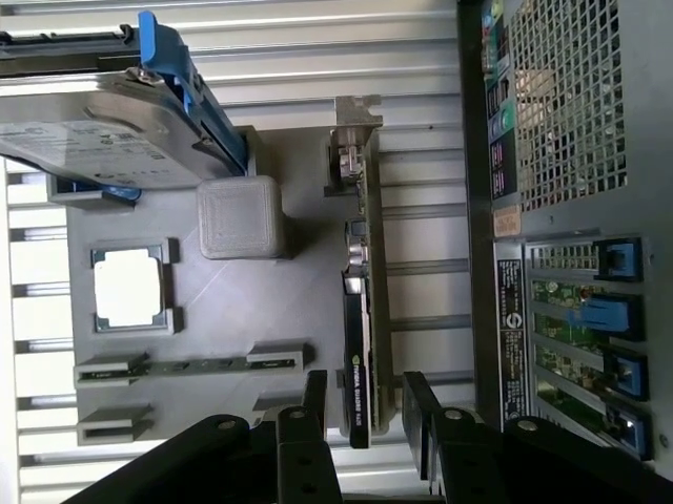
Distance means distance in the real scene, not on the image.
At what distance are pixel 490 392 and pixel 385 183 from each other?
0.158 m

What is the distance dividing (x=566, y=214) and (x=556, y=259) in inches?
2.31

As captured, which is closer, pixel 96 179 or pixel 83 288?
pixel 96 179

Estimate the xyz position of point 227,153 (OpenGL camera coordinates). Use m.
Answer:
(-0.058, 0.054, -0.218)

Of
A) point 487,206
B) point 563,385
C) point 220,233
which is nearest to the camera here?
point 220,233

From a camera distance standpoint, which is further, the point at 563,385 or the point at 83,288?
the point at 83,288

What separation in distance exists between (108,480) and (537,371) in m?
0.249

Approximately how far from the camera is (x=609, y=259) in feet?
0.512

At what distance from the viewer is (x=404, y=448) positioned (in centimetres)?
29.0

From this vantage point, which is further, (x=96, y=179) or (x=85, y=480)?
(x=85, y=480)

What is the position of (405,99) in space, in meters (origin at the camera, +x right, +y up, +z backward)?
(0.048, 0.111, -0.294)

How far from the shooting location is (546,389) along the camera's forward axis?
0.249 m

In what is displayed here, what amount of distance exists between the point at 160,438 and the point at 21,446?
0.100m

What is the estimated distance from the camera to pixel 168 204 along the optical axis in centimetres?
28.3

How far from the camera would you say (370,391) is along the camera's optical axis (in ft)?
0.699

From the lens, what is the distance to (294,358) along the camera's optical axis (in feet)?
0.854

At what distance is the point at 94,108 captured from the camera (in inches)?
6.02

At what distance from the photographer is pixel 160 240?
275 mm

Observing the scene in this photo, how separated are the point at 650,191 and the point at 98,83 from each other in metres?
0.190

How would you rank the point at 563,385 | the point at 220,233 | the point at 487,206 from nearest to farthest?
1. the point at 220,233
2. the point at 563,385
3. the point at 487,206

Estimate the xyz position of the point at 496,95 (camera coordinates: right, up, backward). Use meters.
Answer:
(0.099, 0.100, -0.256)

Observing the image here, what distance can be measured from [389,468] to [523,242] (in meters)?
0.181

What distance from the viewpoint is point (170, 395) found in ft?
0.928
